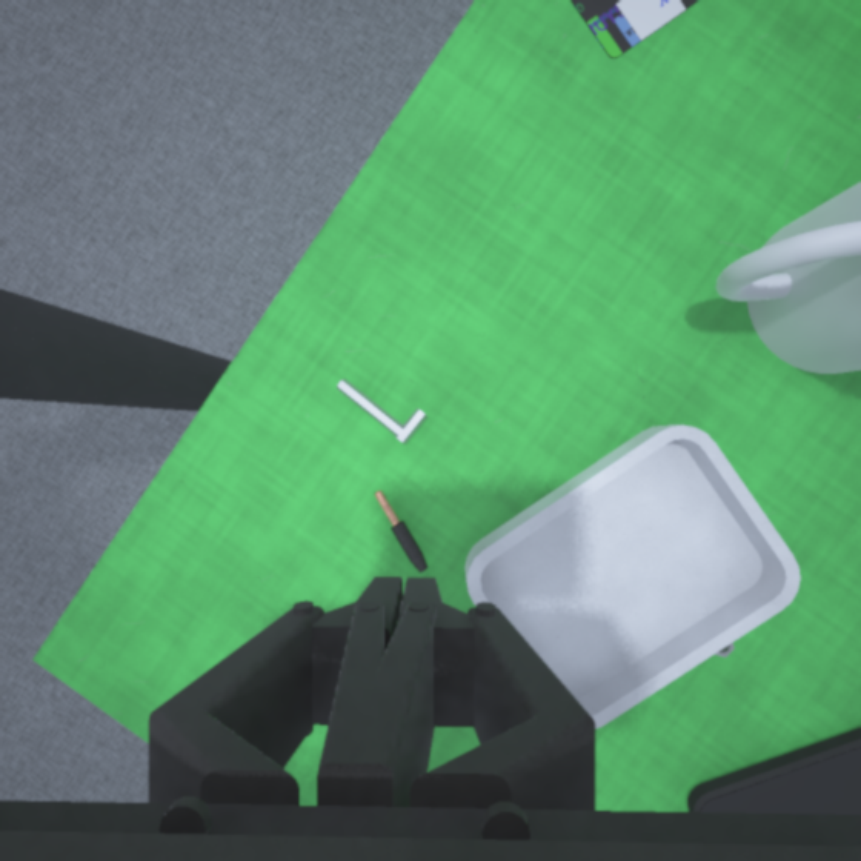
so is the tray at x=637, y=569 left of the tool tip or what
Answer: nope
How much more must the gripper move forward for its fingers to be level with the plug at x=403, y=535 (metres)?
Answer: 0.070 metres
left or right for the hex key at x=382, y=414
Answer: left
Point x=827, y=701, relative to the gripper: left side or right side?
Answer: right
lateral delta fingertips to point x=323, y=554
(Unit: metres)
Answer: 0.046 metres left
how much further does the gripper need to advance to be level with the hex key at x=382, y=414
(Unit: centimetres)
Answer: 7.2 centimetres
